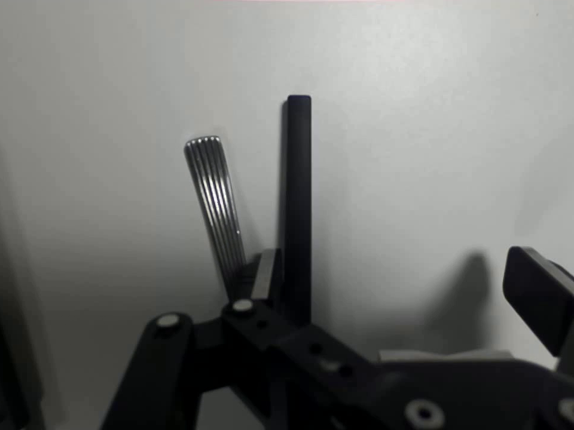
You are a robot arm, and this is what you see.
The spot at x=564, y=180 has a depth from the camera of 7 in.
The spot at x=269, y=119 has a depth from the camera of 7 in.
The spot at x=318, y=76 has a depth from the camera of 7 in.
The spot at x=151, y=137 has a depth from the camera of 7 in.
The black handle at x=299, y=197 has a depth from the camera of 7 in.
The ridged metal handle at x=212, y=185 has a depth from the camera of 7 in.
